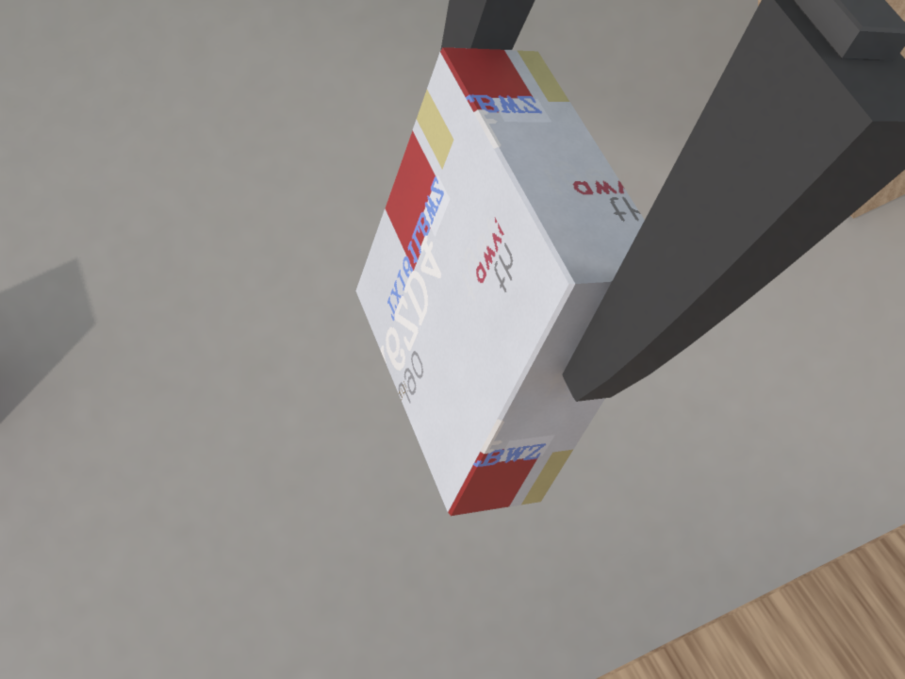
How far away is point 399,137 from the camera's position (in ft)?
5.288

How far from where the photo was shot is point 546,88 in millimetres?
283

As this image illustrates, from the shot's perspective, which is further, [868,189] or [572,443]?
[572,443]

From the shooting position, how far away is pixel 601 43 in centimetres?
164.2

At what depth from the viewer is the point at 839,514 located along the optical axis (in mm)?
1134

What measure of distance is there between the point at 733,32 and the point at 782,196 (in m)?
1.495

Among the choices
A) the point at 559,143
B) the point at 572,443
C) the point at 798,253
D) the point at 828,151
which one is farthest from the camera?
the point at 572,443

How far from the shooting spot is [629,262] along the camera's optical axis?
0.763ft

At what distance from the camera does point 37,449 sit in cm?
140.4

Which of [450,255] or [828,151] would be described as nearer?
[828,151]

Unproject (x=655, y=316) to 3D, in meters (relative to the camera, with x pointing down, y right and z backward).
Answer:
(-0.004, 0.039, -0.226)

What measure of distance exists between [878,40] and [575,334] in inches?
3.65

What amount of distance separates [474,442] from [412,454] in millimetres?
1010

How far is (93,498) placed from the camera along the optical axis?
1340mm

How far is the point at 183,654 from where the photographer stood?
1.193 m

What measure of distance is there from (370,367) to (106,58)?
32.77 inches

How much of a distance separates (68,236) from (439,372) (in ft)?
4.745

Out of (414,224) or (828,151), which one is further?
(414,224)

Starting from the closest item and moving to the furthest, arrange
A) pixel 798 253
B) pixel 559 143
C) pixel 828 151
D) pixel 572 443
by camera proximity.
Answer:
pixel 828 151 < pixel 798 253 < pixel 559 143 < pixel 572 443

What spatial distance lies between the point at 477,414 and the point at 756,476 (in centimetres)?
95.5

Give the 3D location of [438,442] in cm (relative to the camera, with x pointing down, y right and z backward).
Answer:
(2.6, -0.3, -29.7)

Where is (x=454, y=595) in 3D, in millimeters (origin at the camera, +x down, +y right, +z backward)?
(252, 2, -1168)

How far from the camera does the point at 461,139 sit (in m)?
0.274
